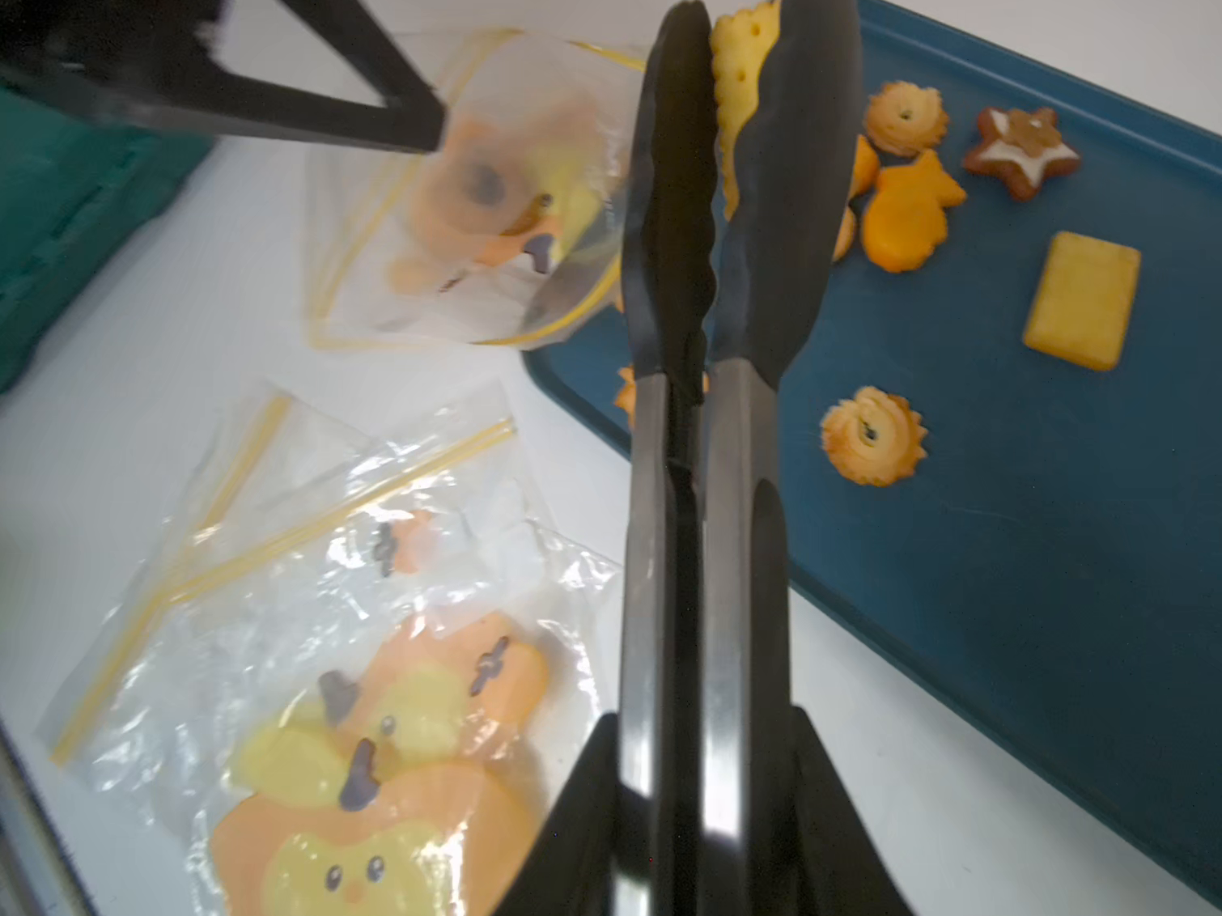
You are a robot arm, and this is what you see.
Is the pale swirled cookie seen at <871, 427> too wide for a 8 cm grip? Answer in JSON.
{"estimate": false}
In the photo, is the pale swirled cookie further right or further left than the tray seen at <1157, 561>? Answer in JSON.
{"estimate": "left"}
